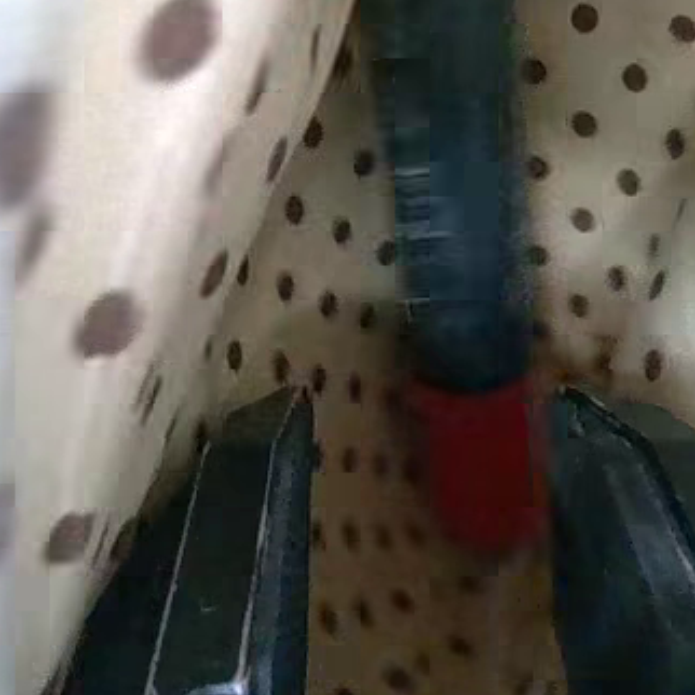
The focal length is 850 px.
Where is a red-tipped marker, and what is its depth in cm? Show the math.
Position in the image: (454, 182)
Opposite edges: (396, 188), (523, 178)
Size in pixels = √((523 − 396)² + (188 − 178)²) = 127 px
Physical size ≈ 1.5 cm
Distance from the camera = focal length × physical size / size in pixels = 850 × 1.5 / 127 = 10.0 cm
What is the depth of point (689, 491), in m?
0.071
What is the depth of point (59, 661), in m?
0.060
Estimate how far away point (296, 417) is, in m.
0.089
